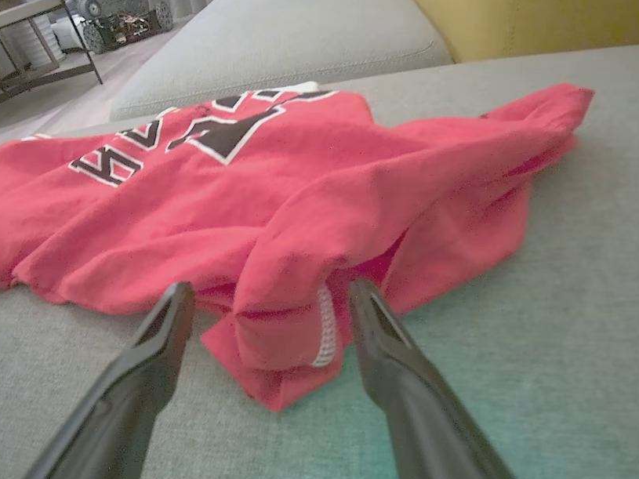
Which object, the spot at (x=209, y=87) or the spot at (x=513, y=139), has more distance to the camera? the spot at (x=209, y=87)
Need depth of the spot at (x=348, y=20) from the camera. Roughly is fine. about 25 inches
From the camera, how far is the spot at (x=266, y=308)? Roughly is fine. about 5 inches
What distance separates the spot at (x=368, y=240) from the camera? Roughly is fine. about 5 inches
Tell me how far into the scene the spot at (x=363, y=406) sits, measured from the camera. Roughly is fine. about 5 inches
